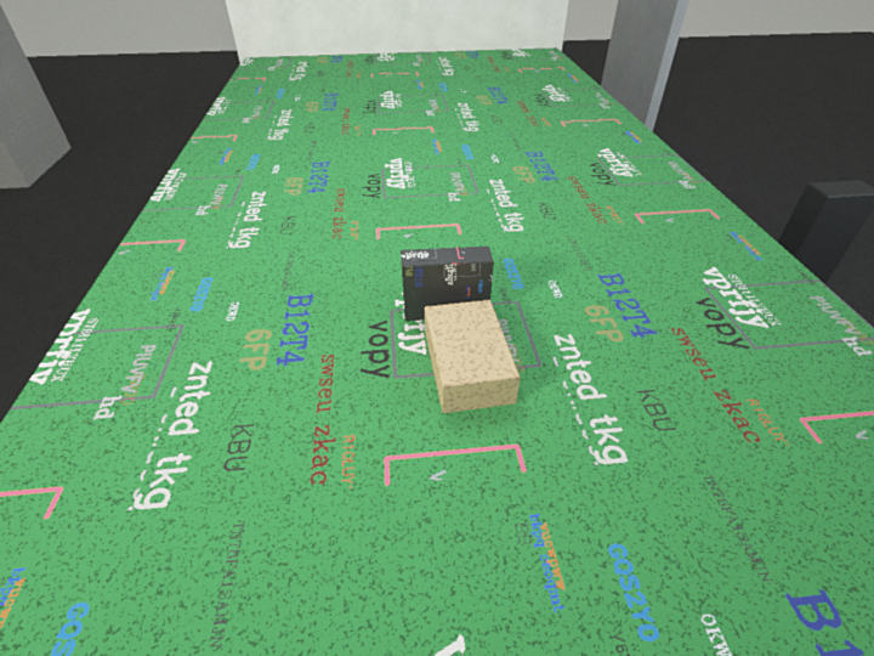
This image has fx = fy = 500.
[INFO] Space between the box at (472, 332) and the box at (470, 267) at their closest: 12 millimeters
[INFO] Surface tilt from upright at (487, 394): 0 degrees
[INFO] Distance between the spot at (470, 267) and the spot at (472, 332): 56 millimeters
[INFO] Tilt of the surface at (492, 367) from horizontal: 0 degrees
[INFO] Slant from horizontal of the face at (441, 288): 90 degrees
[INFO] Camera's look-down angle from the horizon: 42 degrees
